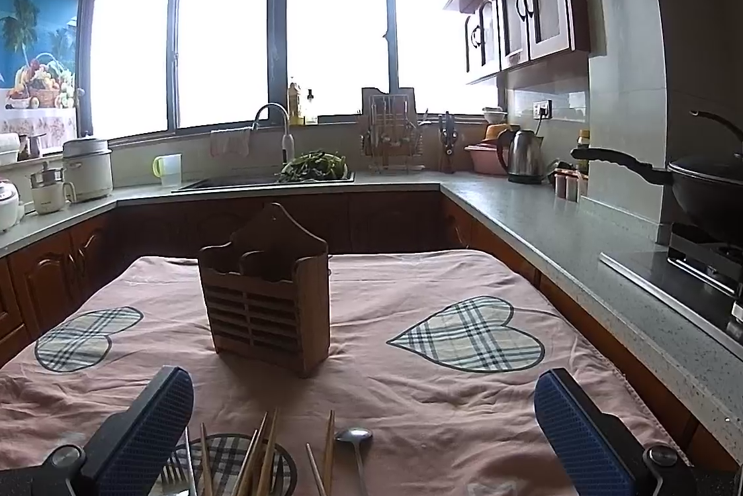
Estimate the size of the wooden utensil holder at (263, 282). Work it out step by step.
True size ≈ 18.6 cm
Edge pixels: (261, 211), (266, 362)
Apparent size = √((266 - 261)² + (362 - 211)²) = 151 px
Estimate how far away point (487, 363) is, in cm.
45.3
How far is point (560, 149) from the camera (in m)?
1.581
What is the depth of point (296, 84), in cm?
205.2
